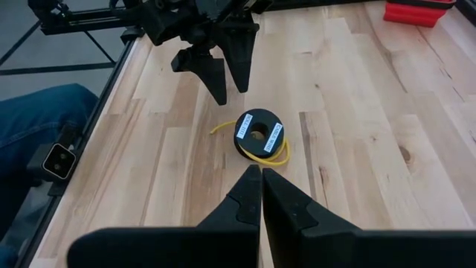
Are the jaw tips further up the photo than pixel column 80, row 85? No.
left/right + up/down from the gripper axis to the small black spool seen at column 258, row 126 1.7 centimeters to the right and 5.4 centimeters down.
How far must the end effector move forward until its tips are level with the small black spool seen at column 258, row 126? 23.0 centimeters.
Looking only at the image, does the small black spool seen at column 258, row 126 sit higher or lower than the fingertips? Higher.
